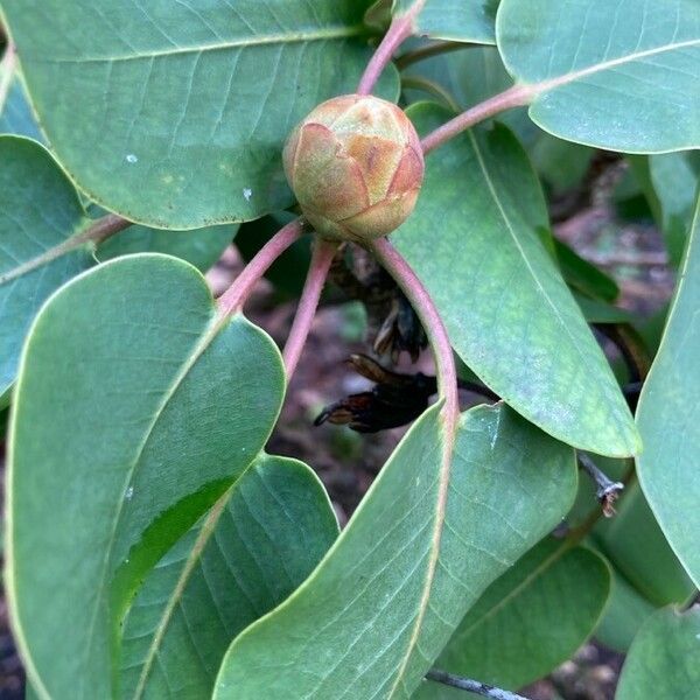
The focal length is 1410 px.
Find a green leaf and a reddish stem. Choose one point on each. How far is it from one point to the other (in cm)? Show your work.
Green leaf: at (123, 450), depth ≈ 19.0 cm
Reddish stem: at (428, 327), depth ≈ 21.6 cm
Offset across the image ≈ 4.6 cm
Depth offset = 21.6 - 19.0 = 2.6 cm
Straight-line distance = √(offset across the image² + depth offset²) = √(4.6² + 2.6²) = 5.3 cm
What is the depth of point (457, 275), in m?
0.227
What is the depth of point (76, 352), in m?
0.180
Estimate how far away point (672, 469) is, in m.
0.225
